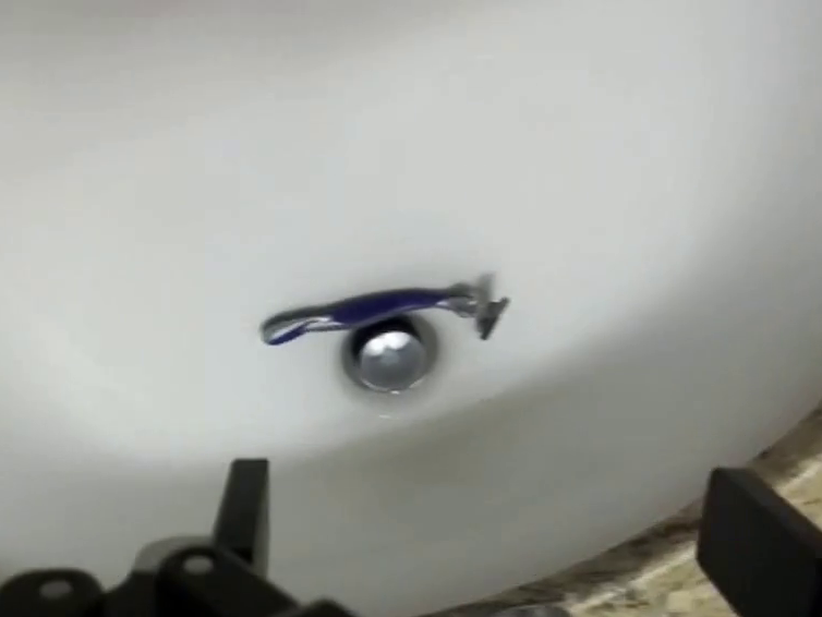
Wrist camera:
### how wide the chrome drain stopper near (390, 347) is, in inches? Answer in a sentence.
The real width of the chrome drain stopper near (390, 347) is roughly 2.0 inches.

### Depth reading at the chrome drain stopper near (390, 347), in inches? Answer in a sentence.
The estimated depth of the chrome drain stopper near (390, 347) from the camera is 17.1 inches.

